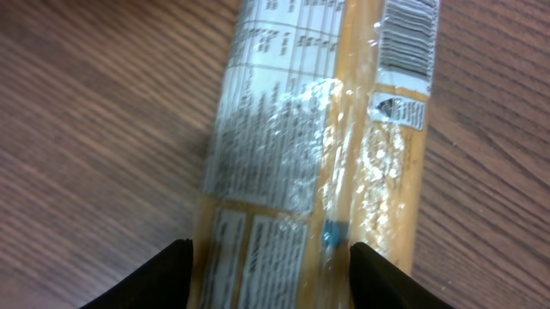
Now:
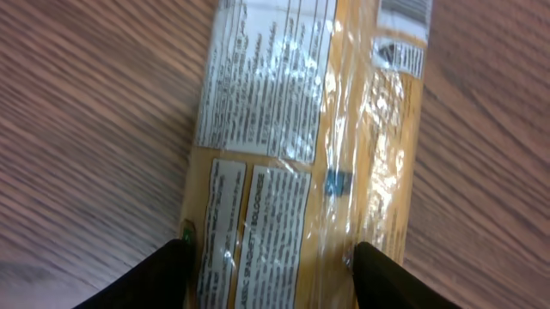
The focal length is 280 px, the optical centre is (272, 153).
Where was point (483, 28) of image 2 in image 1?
[496, 71]
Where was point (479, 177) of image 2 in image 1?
[503, 222]
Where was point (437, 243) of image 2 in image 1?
[461, 291]
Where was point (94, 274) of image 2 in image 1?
out of view
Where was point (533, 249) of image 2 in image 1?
out of view
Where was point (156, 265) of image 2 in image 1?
on the gripper
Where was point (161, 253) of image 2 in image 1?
on the gripper
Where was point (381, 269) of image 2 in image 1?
on the gripper
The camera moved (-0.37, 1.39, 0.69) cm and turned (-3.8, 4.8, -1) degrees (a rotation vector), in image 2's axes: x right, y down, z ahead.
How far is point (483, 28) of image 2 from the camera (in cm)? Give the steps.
Match in image 1: (496, 71)
Lens distortion: small
Corrected for the turn = (496, 71) rotated by (3.8, -4.8, 1) degrees = (465, 60)
Shift in y = 60 - 28 = 32 px
Pixels from centre = 60 - 153 = -93 px
Depth = (focal length × move down - pixels from centre × move ahead) / shift = (280 × 1.39 - (-93) × 0.69) / 32 = (389.2 - (-64.17)) / 32 = 453.37 / 32 = 14.2 cm
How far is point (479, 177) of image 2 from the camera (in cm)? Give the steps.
Match in image 1: (503, 222)
Lens distortion: small
Corrected for the turn = (503, 222) rotated by (3.8, -4.8, 1) degrees = (462, 203)
Shift in y = 203 - 177 = 26 px
Pixels from centre = 203 - 153 = 50 px
Depth = (focal length × move down - pixels from centre × move ahead) / shift = (280 × 1.39 - 50 × 0.69) / 26 = (389.2 - 34.5) / 26 = 354.7 / 26 = 13.6 cm
